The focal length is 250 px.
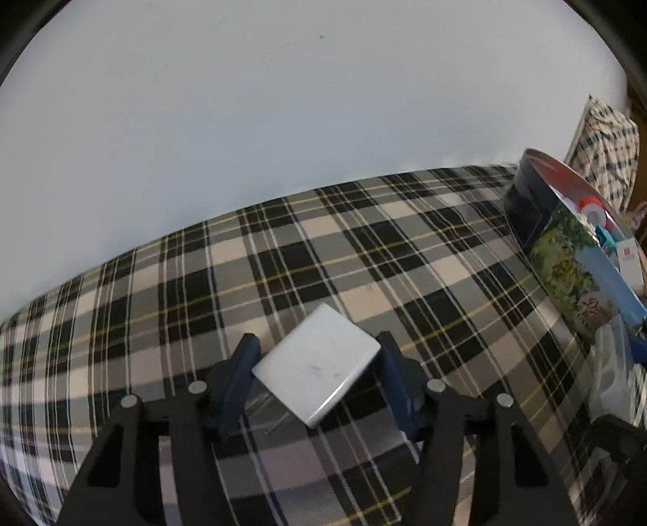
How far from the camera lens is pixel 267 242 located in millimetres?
171

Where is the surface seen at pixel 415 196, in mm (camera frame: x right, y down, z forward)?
(93, -76, 210)

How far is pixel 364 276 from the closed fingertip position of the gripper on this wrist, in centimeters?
5.1

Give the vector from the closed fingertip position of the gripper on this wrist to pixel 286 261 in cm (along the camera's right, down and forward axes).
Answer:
(-1.9, -4.5, 2.9)

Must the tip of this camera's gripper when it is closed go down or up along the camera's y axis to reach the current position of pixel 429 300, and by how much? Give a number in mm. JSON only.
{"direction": "up", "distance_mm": 20}

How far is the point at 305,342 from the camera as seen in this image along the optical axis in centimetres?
10.2

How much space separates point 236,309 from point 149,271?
0.084 m

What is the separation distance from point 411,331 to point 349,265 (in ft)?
0.188

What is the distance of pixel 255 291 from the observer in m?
0.146

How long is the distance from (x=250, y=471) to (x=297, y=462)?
0.022m

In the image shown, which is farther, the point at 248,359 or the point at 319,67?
the point at 319,67

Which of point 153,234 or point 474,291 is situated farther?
point 153,234

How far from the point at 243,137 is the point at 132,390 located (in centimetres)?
18.6

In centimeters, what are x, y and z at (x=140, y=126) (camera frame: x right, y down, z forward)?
(-12.3, -10.5, 11.6)

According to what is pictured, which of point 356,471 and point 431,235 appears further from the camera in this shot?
point 431,235

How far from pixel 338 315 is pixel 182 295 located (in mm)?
102

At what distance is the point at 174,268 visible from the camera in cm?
15.7

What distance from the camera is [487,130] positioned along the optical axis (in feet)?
0.752

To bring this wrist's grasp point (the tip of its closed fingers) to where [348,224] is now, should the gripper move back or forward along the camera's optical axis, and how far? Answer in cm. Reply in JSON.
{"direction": "forward", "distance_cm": 5.2}

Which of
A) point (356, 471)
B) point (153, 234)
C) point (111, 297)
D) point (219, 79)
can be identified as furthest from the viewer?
point (153, 234)

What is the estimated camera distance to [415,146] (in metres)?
0.220

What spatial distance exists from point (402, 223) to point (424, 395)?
0.472 feet

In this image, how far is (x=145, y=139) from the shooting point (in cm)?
12.5

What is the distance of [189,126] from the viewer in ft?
0.441

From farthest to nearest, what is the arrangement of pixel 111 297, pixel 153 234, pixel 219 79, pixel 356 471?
pixel 153 234 > pixel 111 297 > pixel 219 79 > pixel 356 471

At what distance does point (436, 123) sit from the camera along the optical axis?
0.670 ft

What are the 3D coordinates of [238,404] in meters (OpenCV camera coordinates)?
(-0.028, 0.047, 0.079)
